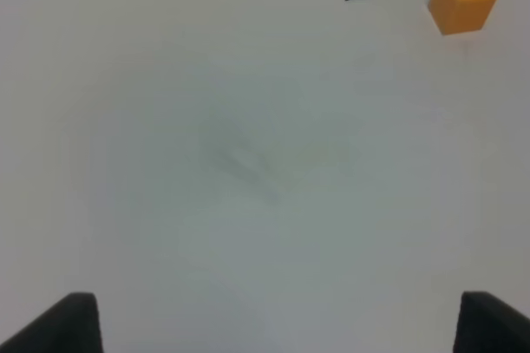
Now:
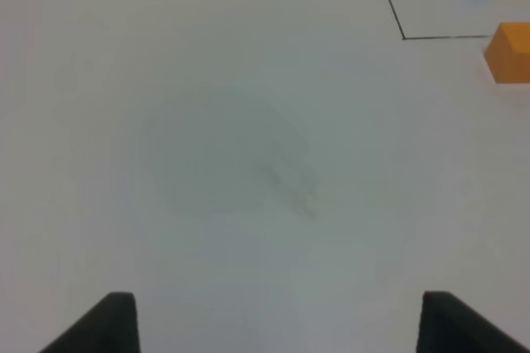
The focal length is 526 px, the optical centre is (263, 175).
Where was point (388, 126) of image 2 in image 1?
[339, 93]
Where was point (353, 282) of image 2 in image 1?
[322, 257]
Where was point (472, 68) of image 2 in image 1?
[417, 22]
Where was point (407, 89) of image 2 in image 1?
[355, 52]
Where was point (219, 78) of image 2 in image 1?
[161, 64]
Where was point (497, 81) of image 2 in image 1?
[443, 33]
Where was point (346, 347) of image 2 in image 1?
[321, 323]
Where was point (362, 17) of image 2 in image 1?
out of view
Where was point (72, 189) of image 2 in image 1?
[22, 202]
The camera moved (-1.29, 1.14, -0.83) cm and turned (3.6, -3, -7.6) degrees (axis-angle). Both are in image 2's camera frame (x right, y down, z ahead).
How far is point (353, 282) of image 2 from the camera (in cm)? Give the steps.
Match in image 1: (322, 257)
Lens distortion: small
With the camera's turn undone = (322, 257) rotated by (-3.6, 3, 7.6) degrees = (337, 301)
Disparity in y = 301 - 282 = 19 px
Pixels from centre = 301 - 175 = 126 px
Depth = (focal length * move down - pixels from centre * move ahead) / disparity = (526 * 1.14 - 126 * (-0.83)) / 19 = (599.64 - (-104.58)) / 19 = 704.22 / 19 = 37.1 cm
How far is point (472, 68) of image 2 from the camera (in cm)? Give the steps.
Match in image 1: (417, 22)
Lens distortion: small
With the camera's turn undone = (417, 22) rotated by (-3.6, 3, 7.6) degrees = (462, 78)
Disparity in x = 462 - 472 = -10 px
Pixels from centre = 462 - 263 = 199 px
Depth = (focal length * move right - pixels from centre * move ahead) / disparity = (526 * (-1.29) - 199 * (-0.83)) / (-10) = (-678.54 - (-165.17)) / (-10) = -513.37 / (-10) = 51.3 cm
